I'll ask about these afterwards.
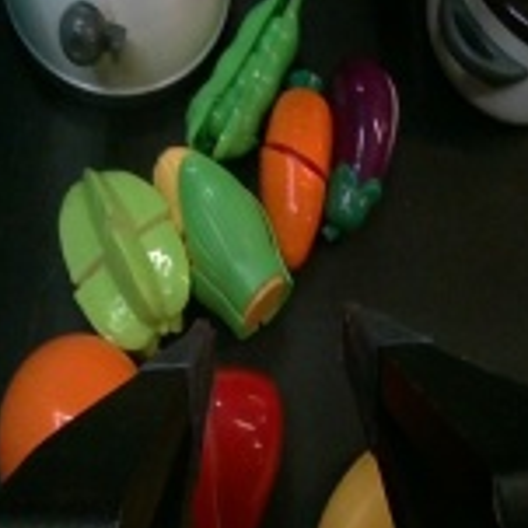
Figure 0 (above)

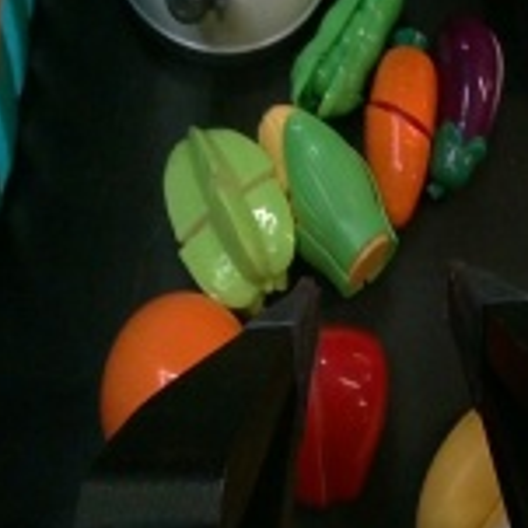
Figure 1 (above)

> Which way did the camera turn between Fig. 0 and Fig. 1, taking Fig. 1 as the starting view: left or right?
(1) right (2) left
1
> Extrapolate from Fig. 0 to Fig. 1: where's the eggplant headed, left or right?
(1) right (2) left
1
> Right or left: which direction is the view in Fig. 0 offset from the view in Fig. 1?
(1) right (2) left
1
